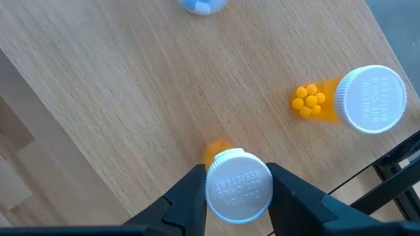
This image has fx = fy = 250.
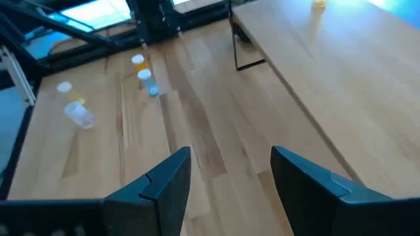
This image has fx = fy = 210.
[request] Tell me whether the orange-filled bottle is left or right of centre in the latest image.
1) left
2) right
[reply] 1
